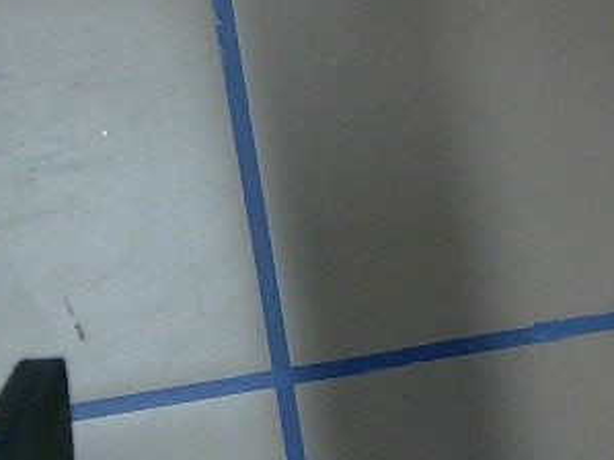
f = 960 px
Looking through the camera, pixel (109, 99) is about 48.5 cm away.
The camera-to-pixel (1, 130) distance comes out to 48.6 cm.
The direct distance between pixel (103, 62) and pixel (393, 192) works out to 16.4 cm.
